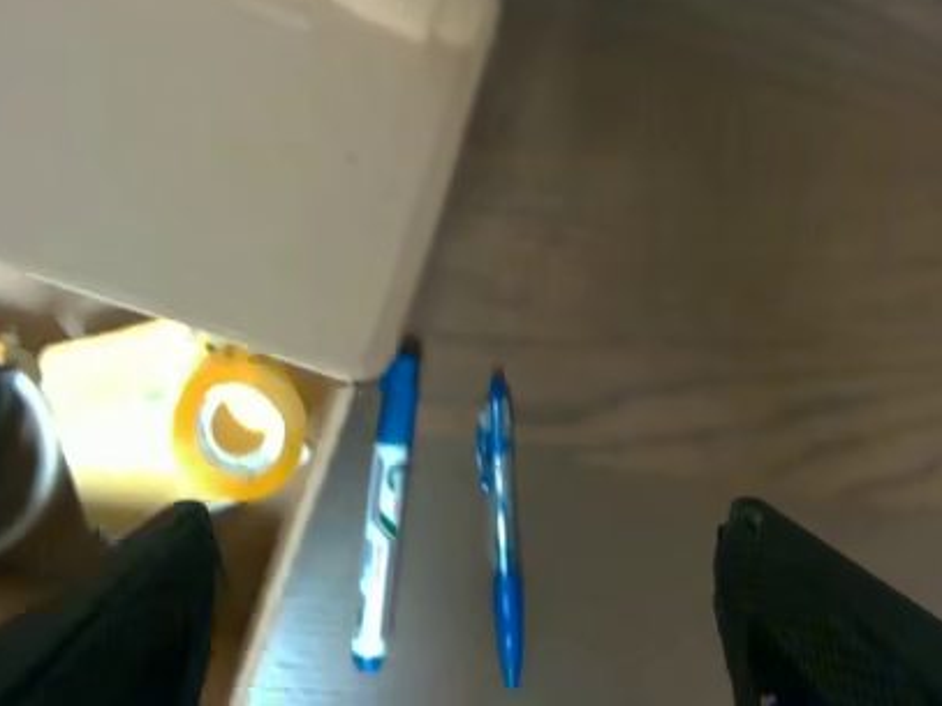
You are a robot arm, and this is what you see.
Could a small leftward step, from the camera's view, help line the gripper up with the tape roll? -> yes
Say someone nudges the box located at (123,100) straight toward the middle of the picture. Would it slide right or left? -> right
